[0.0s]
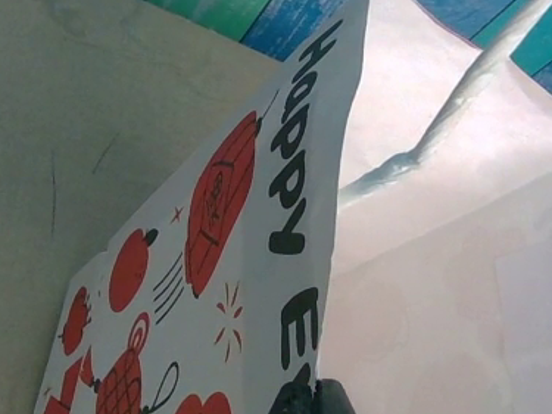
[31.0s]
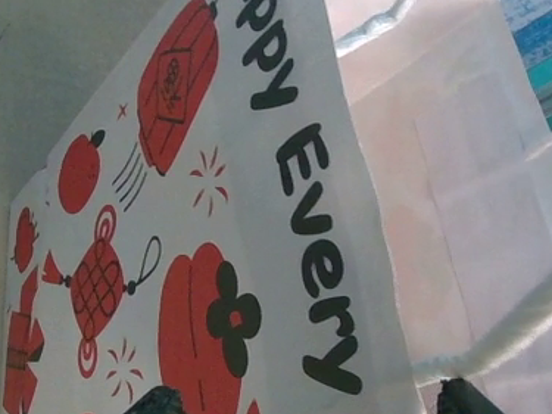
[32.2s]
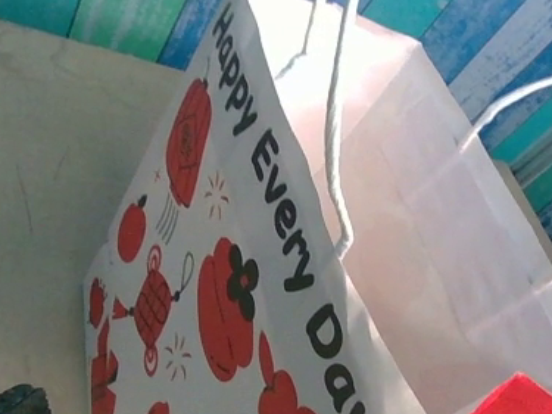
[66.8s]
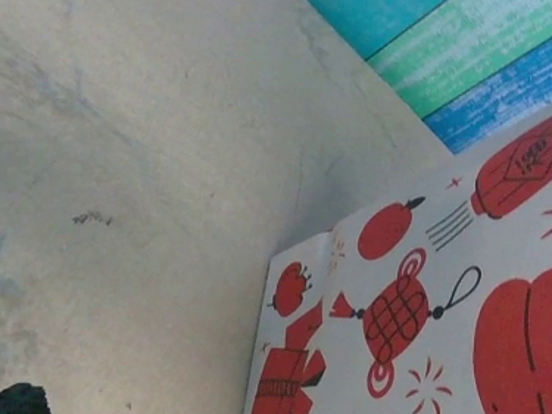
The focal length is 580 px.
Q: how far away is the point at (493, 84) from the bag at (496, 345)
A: 45 centimeters
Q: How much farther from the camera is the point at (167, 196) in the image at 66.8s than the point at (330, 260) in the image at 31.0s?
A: 21 centimeters
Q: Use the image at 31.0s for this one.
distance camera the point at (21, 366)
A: 27 centimeters
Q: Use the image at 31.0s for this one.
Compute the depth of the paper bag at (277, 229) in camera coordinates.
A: 14 centimeters
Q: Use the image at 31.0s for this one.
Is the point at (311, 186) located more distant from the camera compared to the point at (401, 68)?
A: no
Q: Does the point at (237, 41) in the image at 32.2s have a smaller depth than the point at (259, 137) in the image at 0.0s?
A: no
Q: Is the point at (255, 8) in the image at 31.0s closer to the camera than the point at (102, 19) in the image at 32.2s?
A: yes
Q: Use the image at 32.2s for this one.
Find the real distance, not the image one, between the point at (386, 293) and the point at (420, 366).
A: 4 centimeters
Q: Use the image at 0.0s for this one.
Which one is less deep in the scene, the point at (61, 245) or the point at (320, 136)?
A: the point at (320, 136)
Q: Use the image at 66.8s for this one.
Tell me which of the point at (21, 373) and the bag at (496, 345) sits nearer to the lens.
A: the bag at (496, 345)
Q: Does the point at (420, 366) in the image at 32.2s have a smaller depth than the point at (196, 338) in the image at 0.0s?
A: no
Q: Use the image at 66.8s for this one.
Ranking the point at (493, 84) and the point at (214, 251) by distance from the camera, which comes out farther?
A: the point at (493, 84)
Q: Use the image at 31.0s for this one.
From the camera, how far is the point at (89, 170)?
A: 24 centimeters
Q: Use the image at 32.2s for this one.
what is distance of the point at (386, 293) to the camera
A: 30 centimeters
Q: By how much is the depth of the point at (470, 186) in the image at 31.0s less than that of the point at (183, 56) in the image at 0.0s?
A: 26 centimeters
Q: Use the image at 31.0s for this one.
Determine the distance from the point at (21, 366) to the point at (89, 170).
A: 10 centimeters
